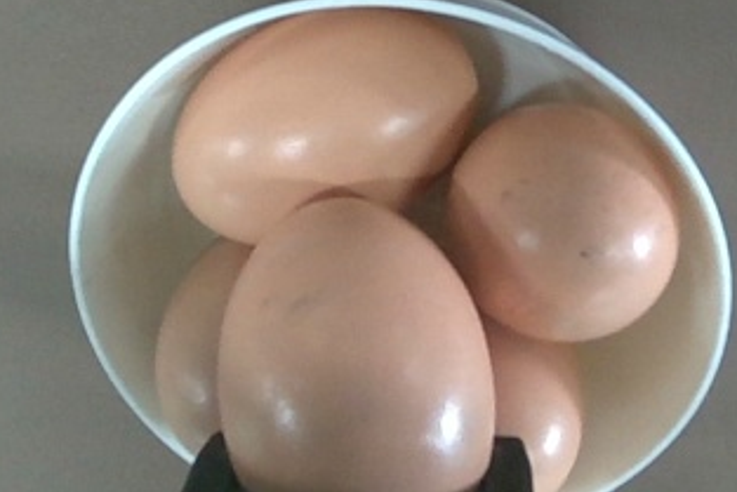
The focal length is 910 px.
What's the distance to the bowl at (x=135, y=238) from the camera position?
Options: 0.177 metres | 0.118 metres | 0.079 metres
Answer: 0.177 metres
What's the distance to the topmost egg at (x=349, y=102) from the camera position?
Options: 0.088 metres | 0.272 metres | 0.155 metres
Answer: 0.155 metres
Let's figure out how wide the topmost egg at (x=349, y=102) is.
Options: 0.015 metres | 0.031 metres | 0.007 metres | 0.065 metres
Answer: 0.031 metres
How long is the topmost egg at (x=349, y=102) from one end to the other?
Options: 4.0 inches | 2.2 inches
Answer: 2.2 inches
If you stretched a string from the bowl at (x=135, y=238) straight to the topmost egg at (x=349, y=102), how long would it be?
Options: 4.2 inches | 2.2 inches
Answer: 2.2 inches
